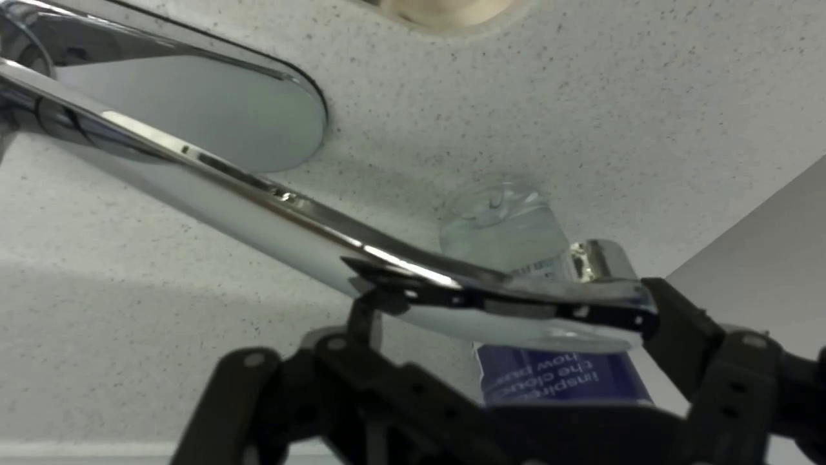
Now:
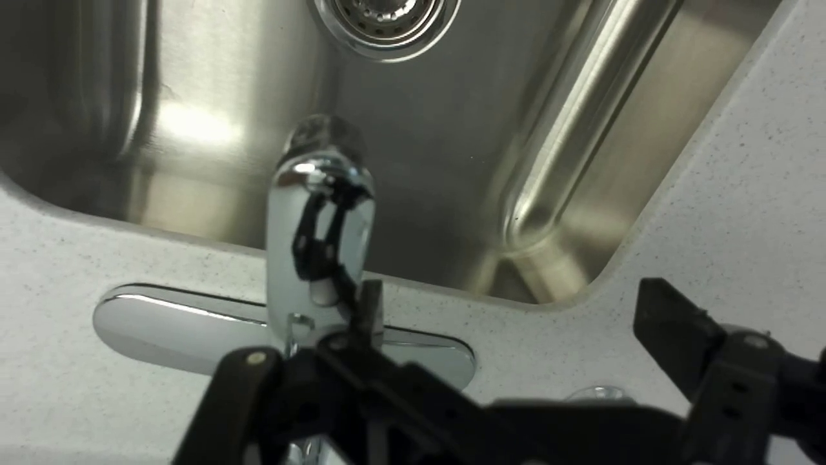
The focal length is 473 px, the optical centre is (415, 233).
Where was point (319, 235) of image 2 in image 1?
moved
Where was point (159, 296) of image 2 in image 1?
out of view
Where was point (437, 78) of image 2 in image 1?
out of view
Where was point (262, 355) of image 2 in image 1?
on the gripper
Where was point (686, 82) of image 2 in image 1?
out of view
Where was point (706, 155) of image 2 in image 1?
out of view
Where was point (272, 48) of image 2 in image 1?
out of view
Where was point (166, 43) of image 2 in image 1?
out of view
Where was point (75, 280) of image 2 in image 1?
out of view
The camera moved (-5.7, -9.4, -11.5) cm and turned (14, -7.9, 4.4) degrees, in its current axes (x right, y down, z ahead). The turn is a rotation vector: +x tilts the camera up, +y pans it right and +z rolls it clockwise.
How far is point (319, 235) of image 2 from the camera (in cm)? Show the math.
Same point in image 1: it moved, so can't triangulate
Depth by eye: about 13.6 cm
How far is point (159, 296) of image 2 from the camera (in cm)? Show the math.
Same point in image 1: out of view, so can't triangulate
Depth by eye: about 29.1 cm
